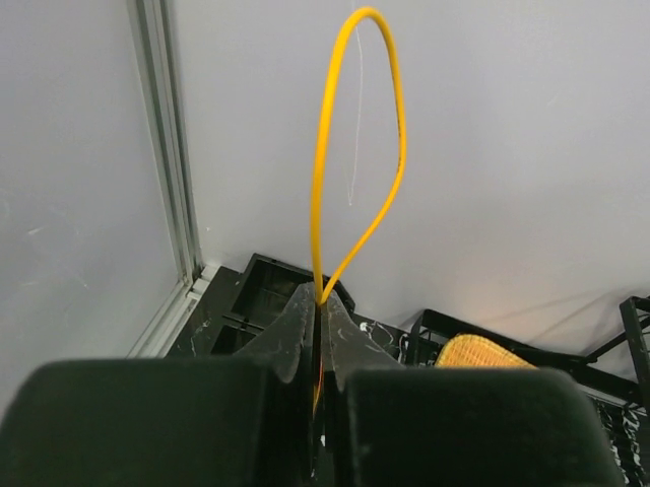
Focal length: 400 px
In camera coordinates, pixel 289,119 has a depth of 43.6 cm.
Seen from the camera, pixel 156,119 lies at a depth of 45.4 cm.
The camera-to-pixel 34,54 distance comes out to 29.5 cm.
